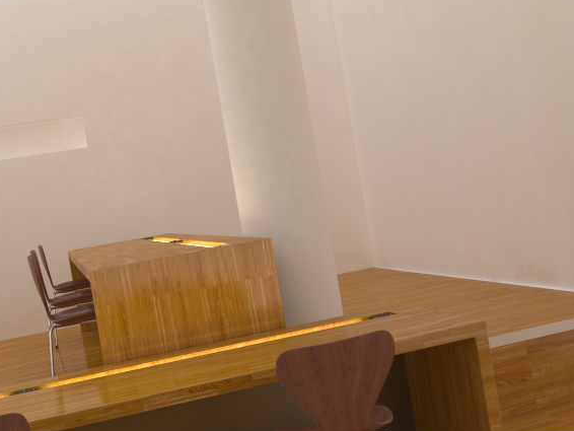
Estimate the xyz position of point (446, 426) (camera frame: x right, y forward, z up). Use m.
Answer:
(0.63, 3.55, -0.83)

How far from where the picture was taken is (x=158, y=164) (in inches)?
288

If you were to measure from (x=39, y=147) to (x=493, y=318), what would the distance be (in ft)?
14.0

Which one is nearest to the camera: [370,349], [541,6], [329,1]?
[370,349]

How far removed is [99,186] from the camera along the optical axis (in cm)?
718

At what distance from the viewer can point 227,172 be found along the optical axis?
7.46 m

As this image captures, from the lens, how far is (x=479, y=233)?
5.82 metres

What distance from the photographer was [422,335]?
3.11 meters

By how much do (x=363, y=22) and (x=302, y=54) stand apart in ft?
2.43

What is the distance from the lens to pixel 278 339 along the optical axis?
11.5 feet

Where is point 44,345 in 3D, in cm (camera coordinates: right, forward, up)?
(-169, 628, -90)

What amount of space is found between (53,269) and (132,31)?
6.59 ft

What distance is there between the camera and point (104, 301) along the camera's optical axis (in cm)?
360

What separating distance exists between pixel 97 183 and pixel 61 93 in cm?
76

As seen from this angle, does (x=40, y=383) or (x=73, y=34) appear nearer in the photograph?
(x=40, y=383)

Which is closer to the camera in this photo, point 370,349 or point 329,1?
point 370,349

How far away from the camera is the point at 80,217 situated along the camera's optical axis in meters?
7.14

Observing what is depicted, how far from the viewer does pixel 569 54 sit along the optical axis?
179 inches

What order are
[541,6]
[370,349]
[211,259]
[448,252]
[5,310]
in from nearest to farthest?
[370,349] < [211,259] < [541,6] < [448,252] < [5,310]

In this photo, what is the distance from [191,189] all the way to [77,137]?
40.2 inches

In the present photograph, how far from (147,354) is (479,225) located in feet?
9.36

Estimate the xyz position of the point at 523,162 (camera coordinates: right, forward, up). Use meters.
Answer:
(1.35, 5.14, 0.30)

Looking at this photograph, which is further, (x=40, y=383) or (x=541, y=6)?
(x=541, y=6)
